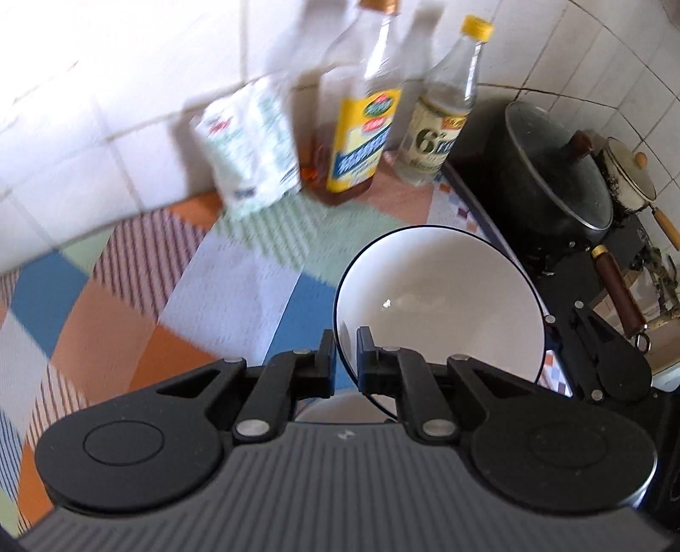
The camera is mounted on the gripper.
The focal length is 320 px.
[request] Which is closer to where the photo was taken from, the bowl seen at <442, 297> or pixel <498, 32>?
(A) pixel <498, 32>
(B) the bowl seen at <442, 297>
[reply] B
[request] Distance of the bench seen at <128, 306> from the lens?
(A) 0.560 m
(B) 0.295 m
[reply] B
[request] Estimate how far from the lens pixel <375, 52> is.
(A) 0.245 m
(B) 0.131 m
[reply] A
